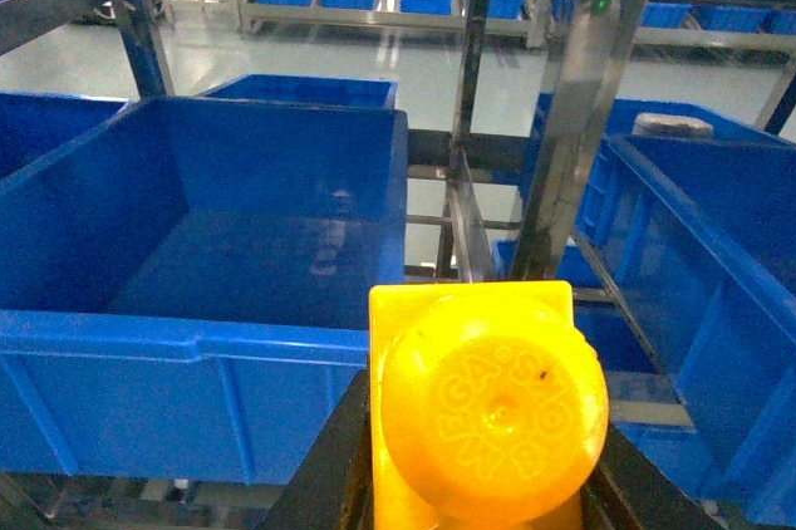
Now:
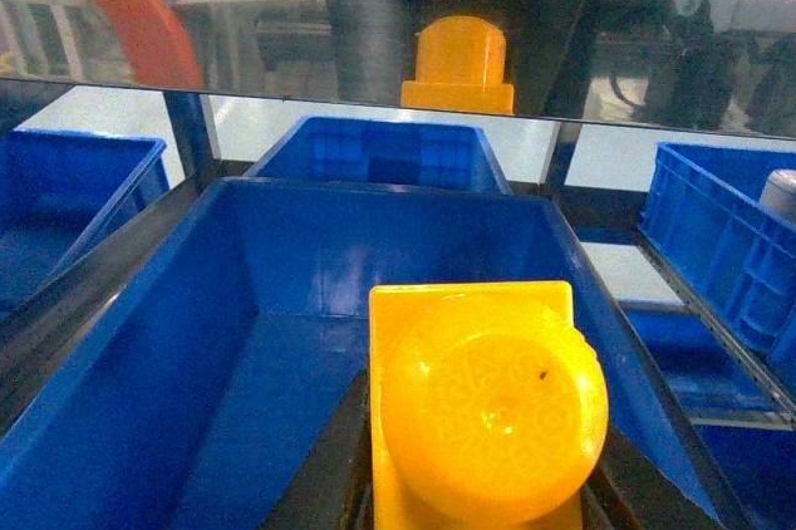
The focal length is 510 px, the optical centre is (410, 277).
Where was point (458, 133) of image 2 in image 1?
[378, 87]
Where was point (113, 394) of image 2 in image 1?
[50, 202]
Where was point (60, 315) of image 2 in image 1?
hidden
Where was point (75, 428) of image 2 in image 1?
[20, 209]
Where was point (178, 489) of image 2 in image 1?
[107, 304]
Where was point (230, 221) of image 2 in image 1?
[160, 129]
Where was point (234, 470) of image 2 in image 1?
[151, 297]
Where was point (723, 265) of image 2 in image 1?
hidden
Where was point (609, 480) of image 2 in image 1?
on the gripper
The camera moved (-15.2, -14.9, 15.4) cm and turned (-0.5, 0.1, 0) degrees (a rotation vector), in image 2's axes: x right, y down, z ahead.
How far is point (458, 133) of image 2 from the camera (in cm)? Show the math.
Match in image 1: (378, 87)
Lens distortion: small
Without the rotation = (378, 87) rotated by (0.5, -0.1, 0) degrees = (377, 82)
Disparity in x = 377 − 458 = -81 px
Pixels from centre = 377 − 410 = -33 px
Depth = (focal length × move right − pixels from centre × move ahead) / disparity = (510 × (-15.2) − (-33) × 15.4) / (-81) = (-7752 − (-508.2)) / (-81) = -7243.8 / (-81) = 89.4 cm
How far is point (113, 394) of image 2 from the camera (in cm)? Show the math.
Match in image 1: (50, 202)
Lens distortion: small
Without the rotation = (50, 202) rotated by (0.5, -0.1, 0) degrees = (48, 197)
Disparity in y = 197 − 394 = -197 px
Pixels from centre = 197 − 277 = -80 px
Depth = (focal length × move down − pixels from centre × move ahead) / disparity = (510 × (-14.9) − (-80) × 15.4) / (-197) = (-7599 − (-1232)) / (-197) = -6367 / (-197) = 32.3 cm
